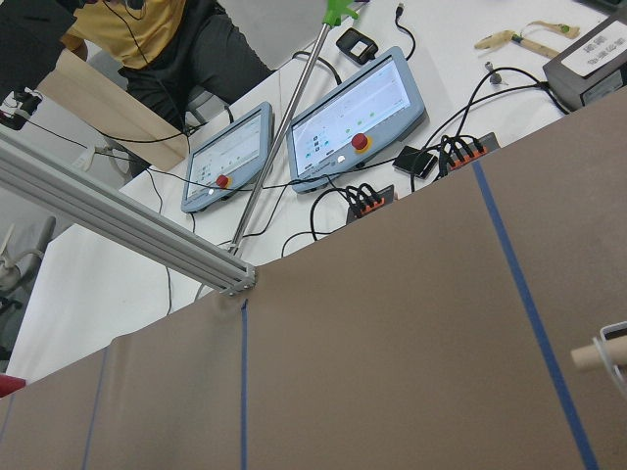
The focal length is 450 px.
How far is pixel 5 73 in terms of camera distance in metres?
1.075

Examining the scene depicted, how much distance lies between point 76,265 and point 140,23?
0.802 meters

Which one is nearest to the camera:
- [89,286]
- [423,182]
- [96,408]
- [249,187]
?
[423,182]

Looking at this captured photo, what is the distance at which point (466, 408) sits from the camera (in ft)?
1.468

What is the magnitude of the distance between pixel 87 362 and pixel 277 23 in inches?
78.59

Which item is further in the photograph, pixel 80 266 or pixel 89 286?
pixel 80 266

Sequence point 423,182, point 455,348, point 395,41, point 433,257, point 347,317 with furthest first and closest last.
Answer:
point 395,41 > point 423,182 > point 347,317 > point 433,257 > point 455,348

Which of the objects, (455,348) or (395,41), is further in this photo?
(395,41)

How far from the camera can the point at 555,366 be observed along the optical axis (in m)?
0.416

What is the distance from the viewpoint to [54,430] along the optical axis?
918 mm

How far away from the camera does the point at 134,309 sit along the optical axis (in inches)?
44.75

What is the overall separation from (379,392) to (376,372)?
0.022 meters

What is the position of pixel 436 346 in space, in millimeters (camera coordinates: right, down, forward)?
(133, 123, 495)

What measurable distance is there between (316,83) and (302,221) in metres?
0.380

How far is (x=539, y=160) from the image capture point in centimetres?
51.6

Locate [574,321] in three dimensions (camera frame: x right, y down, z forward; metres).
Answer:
(0.243, 0.082, 0.422)

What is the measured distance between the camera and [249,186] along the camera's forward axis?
3.428ft

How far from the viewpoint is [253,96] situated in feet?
4.063

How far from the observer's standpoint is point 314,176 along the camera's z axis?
875 mm

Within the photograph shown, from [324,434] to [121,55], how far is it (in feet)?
4.699

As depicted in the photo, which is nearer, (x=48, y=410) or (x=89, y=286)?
(x=48, y=410)

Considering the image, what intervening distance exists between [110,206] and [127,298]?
708 mm

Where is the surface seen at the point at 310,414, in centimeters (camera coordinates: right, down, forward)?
(-0.6, 22.3, 55.7)
